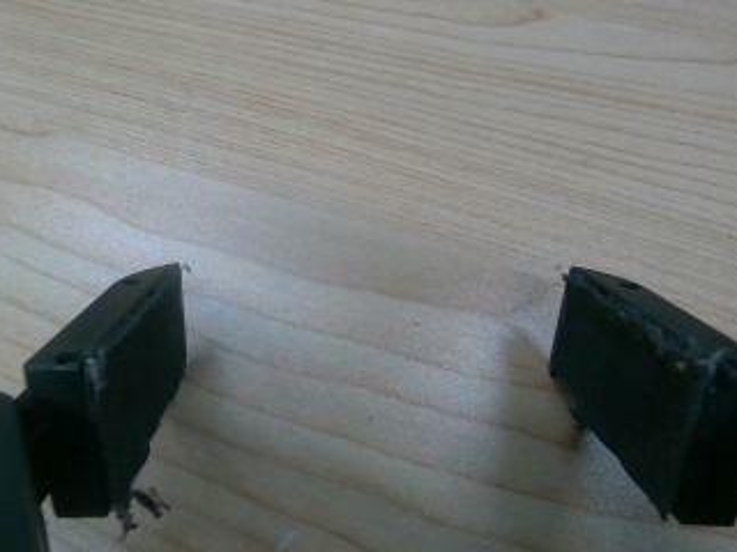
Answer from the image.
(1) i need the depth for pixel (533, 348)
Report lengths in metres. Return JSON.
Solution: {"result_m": 0.109}
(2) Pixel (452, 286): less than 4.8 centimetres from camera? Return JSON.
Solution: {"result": false}
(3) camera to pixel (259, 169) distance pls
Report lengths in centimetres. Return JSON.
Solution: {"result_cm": 12.6}
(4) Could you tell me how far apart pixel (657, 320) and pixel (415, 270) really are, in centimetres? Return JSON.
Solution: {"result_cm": 5.2}
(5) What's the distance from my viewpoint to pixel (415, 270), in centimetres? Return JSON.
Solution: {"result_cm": 11.6}
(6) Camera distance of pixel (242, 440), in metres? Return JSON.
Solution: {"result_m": 0.094}
